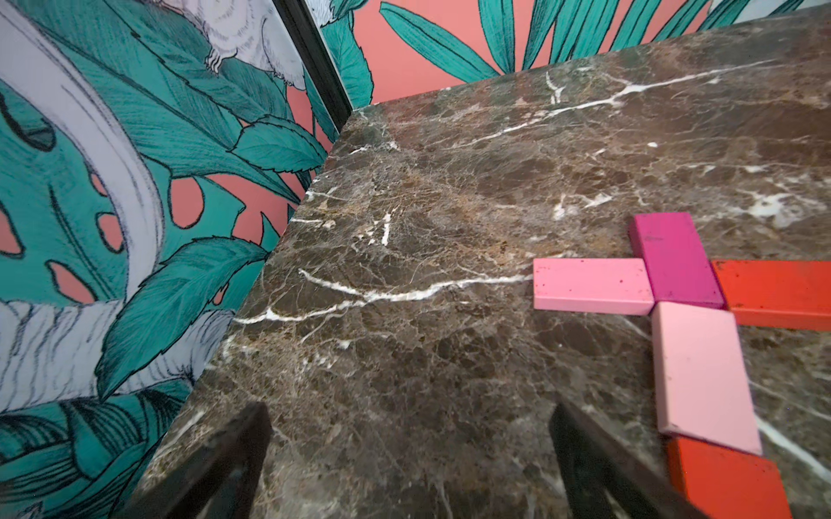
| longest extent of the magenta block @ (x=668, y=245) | 5.9 centimeters |
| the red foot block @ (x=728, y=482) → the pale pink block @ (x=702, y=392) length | 3.2 centimeters |
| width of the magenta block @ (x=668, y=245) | 3.5 centimeters |
